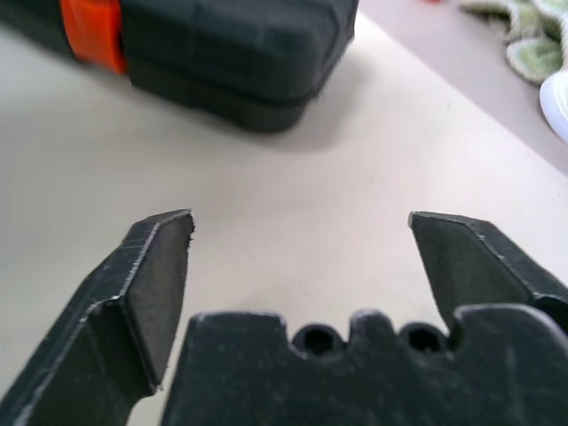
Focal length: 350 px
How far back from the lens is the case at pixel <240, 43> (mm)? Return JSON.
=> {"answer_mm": 155}
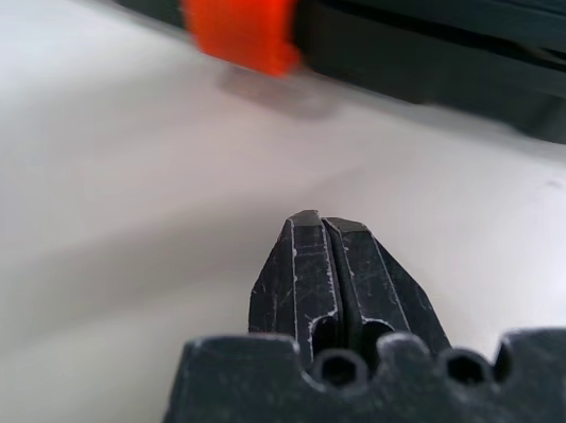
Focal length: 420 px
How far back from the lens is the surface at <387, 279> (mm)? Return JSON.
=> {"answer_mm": 70}
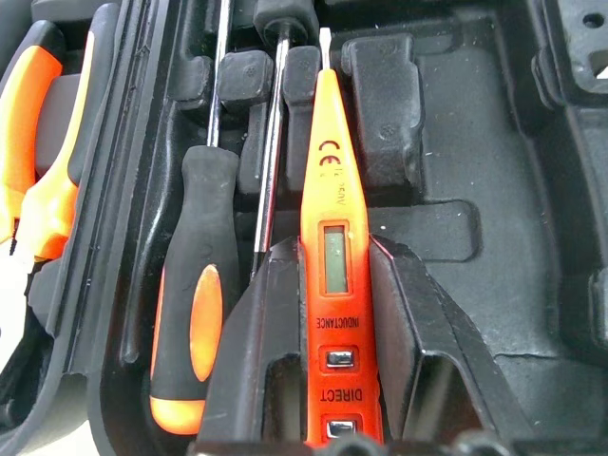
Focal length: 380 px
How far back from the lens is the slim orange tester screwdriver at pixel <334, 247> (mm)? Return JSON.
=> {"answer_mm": 92}
